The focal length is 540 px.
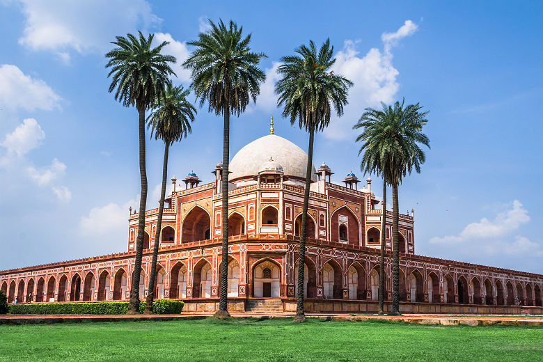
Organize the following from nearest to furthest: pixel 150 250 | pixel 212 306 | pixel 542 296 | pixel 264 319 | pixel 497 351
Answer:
pixel 497 351 → pixel 264 319 → pixel 212 306 → pixel 150 250 → pixel 542 296

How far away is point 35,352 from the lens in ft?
37.1

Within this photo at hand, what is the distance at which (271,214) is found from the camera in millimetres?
50688

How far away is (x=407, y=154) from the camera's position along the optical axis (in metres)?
37.1

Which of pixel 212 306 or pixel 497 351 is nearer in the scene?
pixel 497 351

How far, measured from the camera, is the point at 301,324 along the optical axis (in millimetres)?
23984

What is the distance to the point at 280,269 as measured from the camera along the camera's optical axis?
4088 centimetres

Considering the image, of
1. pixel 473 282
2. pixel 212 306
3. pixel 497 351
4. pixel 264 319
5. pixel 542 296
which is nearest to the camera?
pixel 497 351

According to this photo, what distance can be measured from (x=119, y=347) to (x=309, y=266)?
31.2 meters

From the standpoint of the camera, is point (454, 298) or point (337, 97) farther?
point (454, 298)

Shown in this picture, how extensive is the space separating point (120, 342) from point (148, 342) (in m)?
0.71

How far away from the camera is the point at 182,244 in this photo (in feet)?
152

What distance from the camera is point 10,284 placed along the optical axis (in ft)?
231

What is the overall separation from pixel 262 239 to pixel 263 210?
363 inches

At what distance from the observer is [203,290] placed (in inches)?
1802

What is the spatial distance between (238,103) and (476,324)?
55.4ft

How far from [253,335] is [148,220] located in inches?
1798

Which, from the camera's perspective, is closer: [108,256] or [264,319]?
[264,319]

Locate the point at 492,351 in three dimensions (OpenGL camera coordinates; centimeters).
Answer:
(486, -376, -1181)

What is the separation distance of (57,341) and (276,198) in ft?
120

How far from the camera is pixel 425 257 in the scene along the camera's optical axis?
53531 millimetres

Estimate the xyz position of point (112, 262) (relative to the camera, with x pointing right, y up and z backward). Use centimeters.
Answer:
(-1609, -827, -5431)

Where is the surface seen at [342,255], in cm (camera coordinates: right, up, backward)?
(599, -623, -4509)
